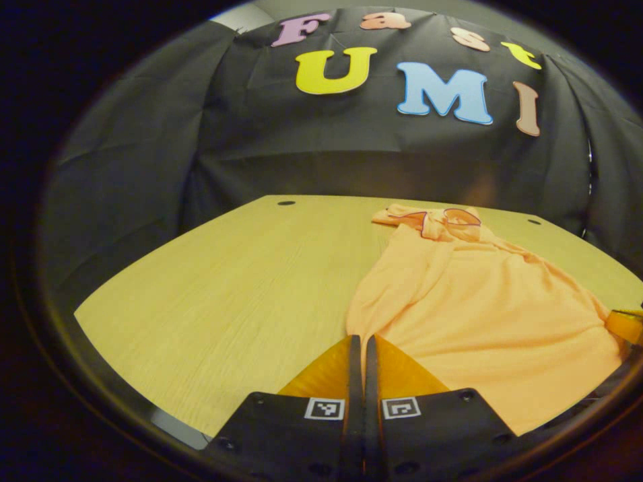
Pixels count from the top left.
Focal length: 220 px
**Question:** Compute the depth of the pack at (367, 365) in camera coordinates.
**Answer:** Not in this picture.

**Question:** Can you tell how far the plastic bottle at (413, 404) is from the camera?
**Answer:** Can't see any plastic bottle.

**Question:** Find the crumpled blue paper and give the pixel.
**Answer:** Can't see any crumpled blue paper.

